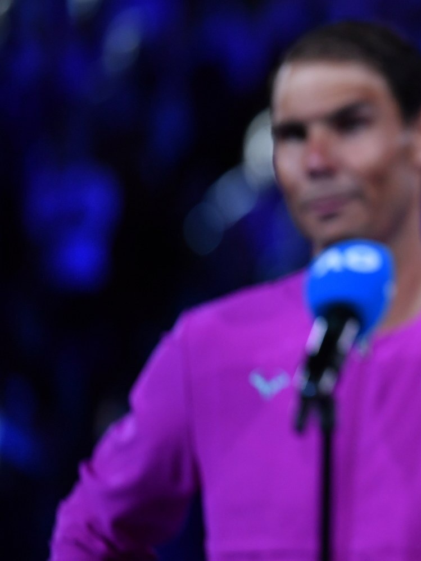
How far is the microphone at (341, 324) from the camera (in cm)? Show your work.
Opposite edges: (344, 240), (330, 425)
Real size across the view: about 17.9 cm
Apparent size = sqrt((344 - 330)^2 + (425 - 240)^2) = 186 px
Focal length: about 9630 px
Distance from the camera = focal length * real size / apparent size = 9630 * 17.9 / 186 = 926.8 cm
